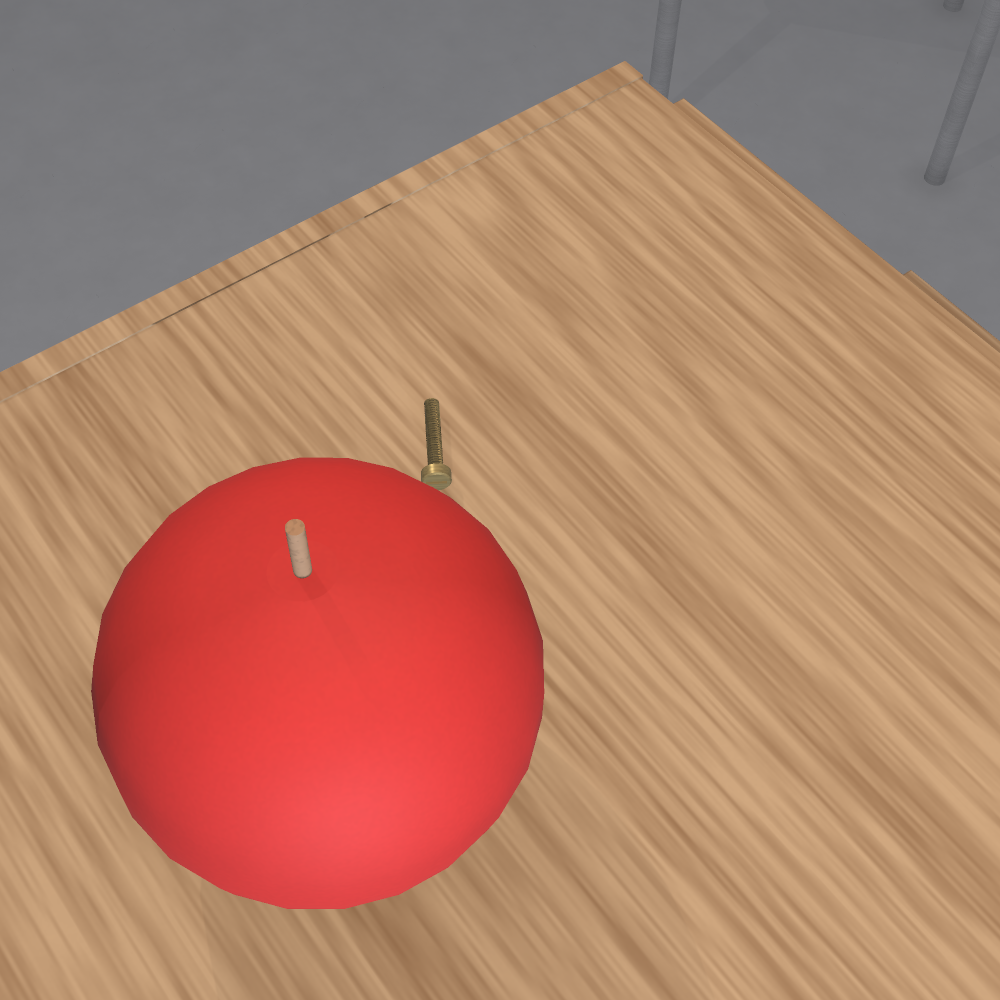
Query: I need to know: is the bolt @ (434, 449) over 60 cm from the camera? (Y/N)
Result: N
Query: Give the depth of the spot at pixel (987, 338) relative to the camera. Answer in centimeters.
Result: Roughly 49.1 cm
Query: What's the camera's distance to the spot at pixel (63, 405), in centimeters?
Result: Roughly 27.9 cm
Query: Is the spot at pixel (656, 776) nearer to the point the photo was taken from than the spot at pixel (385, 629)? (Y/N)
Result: N
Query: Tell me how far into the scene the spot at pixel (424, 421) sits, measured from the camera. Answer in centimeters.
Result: Roughly 27.8 cm
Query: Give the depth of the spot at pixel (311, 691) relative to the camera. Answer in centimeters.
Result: Roughly 18.0 cm
